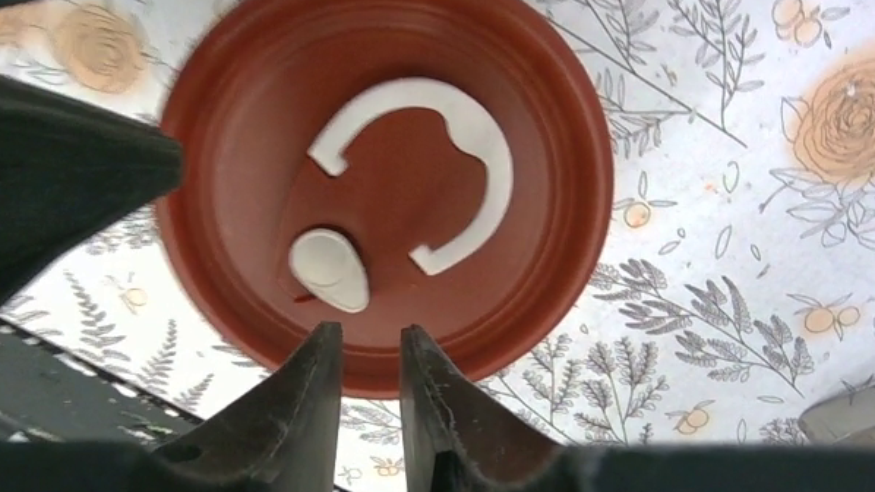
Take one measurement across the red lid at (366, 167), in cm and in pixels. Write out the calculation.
Actual size: about 11.0 cm
Edge pixels: (168, 99), (601, 249)
Size in pixels = sqrt((601 - 168)^2 + (249 - 99)^2) = 458 px
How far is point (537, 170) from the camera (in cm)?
15.1
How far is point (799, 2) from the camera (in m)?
0.20
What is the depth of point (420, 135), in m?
0.15
